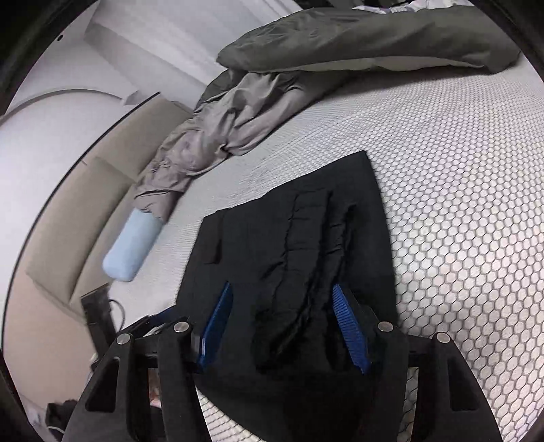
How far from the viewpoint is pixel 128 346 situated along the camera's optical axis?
0.175ft

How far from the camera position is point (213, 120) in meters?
0.689

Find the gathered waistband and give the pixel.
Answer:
(312,245)

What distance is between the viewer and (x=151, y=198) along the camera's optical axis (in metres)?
0.903

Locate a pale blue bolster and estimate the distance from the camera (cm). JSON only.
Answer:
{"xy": [131, 250], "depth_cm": 79.2}

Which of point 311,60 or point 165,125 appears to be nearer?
point 311,60

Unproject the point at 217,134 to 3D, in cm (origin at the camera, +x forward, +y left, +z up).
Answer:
(68.5, 22.7, 36.5)

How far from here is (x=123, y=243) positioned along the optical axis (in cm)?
79.6

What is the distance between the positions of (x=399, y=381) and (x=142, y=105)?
2032mm

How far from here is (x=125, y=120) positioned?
3.653ft

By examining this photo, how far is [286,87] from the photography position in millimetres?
524

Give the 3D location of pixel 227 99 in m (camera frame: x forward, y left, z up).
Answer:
(0.624, 0.188, 0.483)

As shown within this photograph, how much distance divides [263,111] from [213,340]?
0.682m

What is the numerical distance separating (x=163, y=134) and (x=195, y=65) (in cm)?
73.8

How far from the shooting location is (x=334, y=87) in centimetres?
48.7

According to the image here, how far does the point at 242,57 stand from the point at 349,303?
0.769m

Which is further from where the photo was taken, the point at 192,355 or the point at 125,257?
the point at 125,257

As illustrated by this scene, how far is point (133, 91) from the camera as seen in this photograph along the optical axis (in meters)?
1.279

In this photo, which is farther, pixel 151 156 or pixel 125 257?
pixel 151 156
